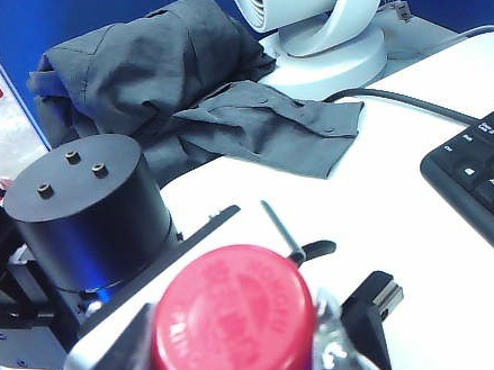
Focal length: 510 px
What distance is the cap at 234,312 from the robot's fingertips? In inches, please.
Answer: approximately 0.2 in
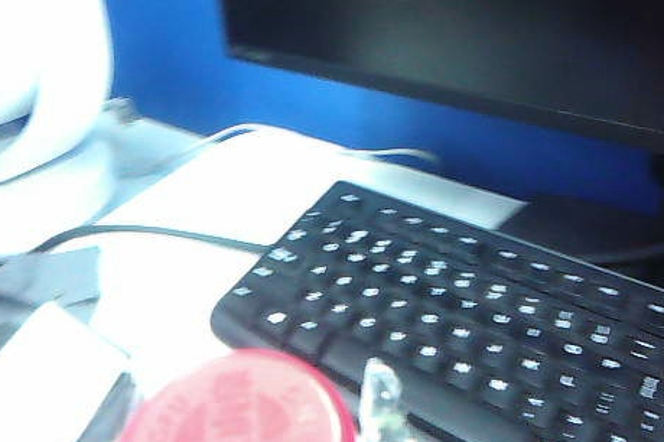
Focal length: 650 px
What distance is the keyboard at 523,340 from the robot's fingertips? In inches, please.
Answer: approximately 11.2 in
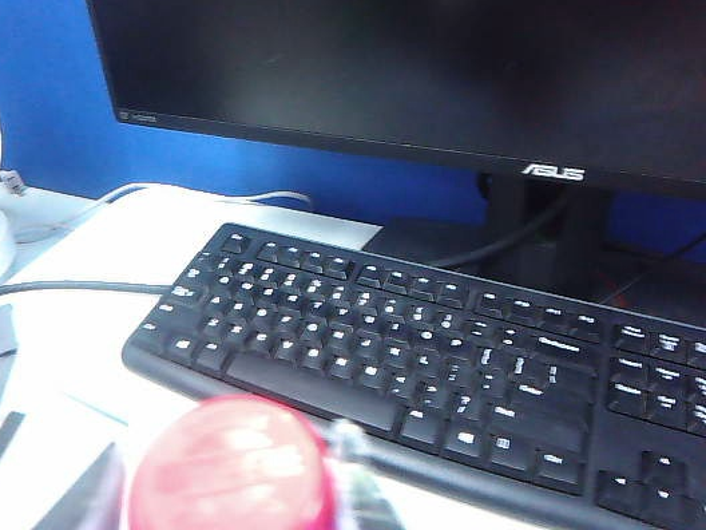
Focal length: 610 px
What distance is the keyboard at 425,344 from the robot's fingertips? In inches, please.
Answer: approximately 12.1 in
